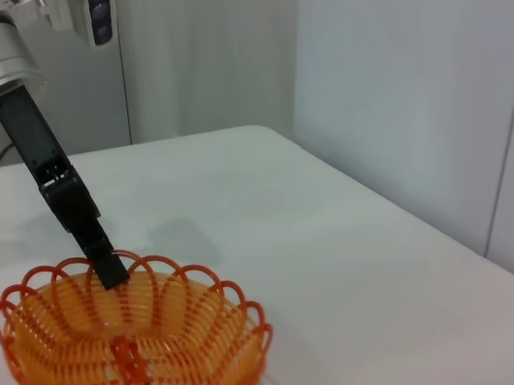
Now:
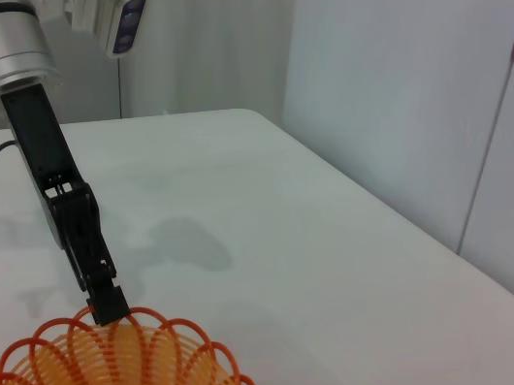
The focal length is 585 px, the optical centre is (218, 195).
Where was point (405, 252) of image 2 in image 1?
[430, 260]
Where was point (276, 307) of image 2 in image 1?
[301, 326]
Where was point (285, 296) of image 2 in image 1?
[309, 313]
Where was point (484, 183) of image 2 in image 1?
[506, 183]
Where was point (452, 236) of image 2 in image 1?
[477, 239]
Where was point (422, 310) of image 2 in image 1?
[453, 319]
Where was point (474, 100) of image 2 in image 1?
[488, 98]
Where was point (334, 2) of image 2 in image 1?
[335, 12]
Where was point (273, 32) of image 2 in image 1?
[275, 48]
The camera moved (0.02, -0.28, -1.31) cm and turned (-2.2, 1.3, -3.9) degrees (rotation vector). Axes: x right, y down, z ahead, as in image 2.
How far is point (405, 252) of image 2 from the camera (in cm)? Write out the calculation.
Match in image 1: (430, 260)
Lens distortion: small
Without the rotation = (430, 260) rotated by (2.2, -1.3, 3.9) degrees = (410, 251)
Shift in x = 410 - 405 = 5 px, too small to triangulate
Depth ≈ 55.9 cm
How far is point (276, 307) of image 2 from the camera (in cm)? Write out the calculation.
Match in image 1: (301, 326)
Lens distortion: small
Without the rotation = (301, 326) rotated by (2.2, -1.3, 3.9) degrees = (279, 307)
Shift in x = 279 - 276 = 3 px, too small to triangulate
Depth ≈ 47.0 cm
